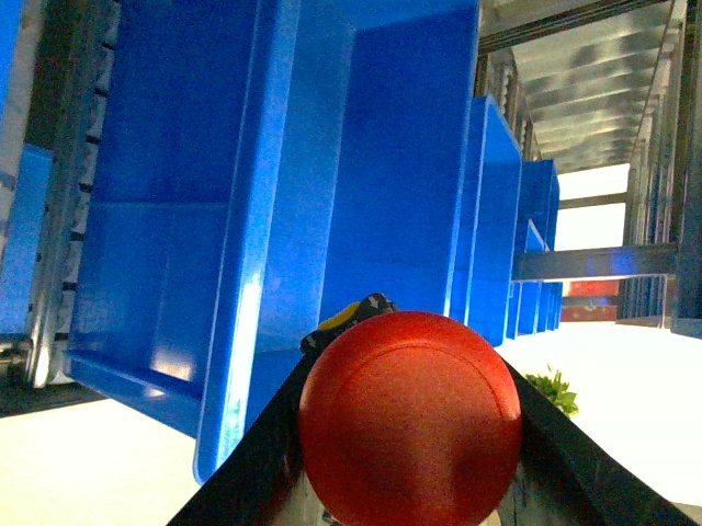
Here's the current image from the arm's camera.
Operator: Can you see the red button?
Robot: yes
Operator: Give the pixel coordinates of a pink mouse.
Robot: I can't tell, because I don't see any pink mouse.
